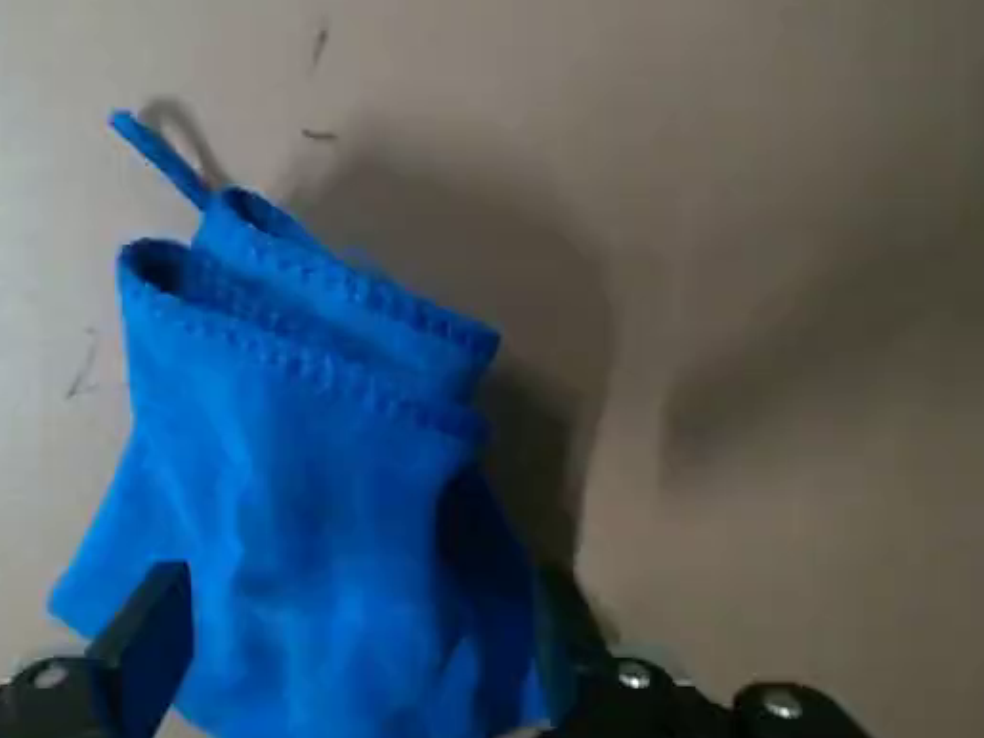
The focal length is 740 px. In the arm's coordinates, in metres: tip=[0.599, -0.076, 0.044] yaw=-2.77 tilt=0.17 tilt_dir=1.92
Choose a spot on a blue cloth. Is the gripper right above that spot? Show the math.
Blue cloth: at (293, 496)
Spot straight below the gripper: (367, 583)
Gap right in the picture ≈ -0.012 m
Gap up in the picture ≈ 0.026 m
Picture right, in the arm's axes = (cos(yaw), sin(yaw)) = (cos(-2.77), sin(-2.77)) = (-0.932, -0.363)
Picture up, in the arm's axes = (-sin(yaw), cos(yaw)) = (0.363, -0.932)
Move = gap right × picture right + gap up × picture up = -0.012 × (-0.932, -0.363) + 0.026 × (0.363, -0.932) = (0.021, -0.020) m
New position = tip + move = (0.599, -0.076) + (0.021, -0.020) = (0.620, -0.096) m
Length of the move = √(0.021² + (-0.020)²) = 0.029 m
Lined up (within 0.02 m)? 0.029 ≥ 0.02, so no
